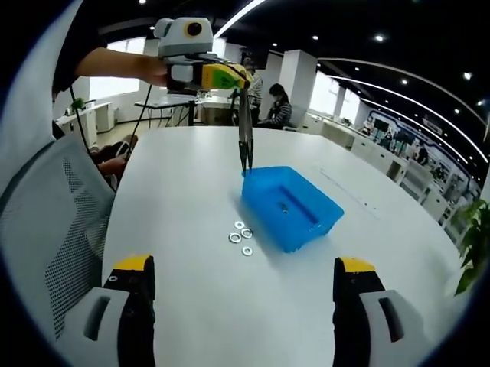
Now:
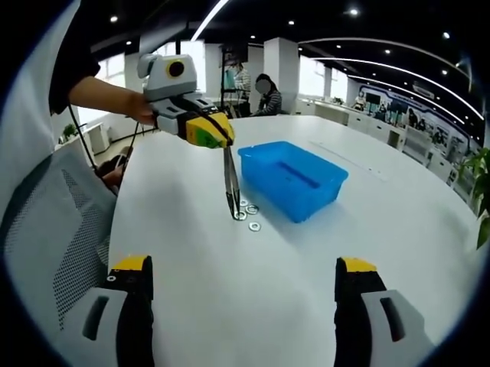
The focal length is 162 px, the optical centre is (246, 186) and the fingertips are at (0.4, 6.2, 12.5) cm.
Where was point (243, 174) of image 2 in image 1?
[243, 196]
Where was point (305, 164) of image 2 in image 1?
[305, 194]
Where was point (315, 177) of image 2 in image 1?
[311, 208]
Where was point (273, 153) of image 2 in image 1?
[275, 177]
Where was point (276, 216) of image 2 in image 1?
[268, 243]
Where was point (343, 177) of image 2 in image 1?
[339, 214]
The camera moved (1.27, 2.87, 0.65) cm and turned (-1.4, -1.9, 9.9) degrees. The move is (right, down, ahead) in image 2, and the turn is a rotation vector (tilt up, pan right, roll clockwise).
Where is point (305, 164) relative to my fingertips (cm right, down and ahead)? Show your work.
In image 1: (305, 194)
Lens distortion: too large to triangulate
Estimated depth ~ 30.2 cm
Right of the camera ~ 11.7 cm
Down from the camera ~ -4.4 cm
From the fingertips = (right, down, depth) - fingertips = (11.7, -4.4, 30.2) - (0.4, 6.2, 12.5) = (11.3, -10.6, 17.7) cm
Between the fingers? no
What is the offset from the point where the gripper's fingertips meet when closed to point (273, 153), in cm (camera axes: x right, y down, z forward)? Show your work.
In image 1: (275, 177)
Lens distortion: too large to triangulate
Estimated depth ~ 33.8 cm
Right of the camera ~ 5.9 cm
Down from the camera ~ -7.2 cm
From the fingertips = (right, down, depth) - fingertips = (5.9, -7.2, 33.8) - (0.4, 6.2, 12.5) = (5.5, -13.4, 21.3) cm
Between the fingers? no
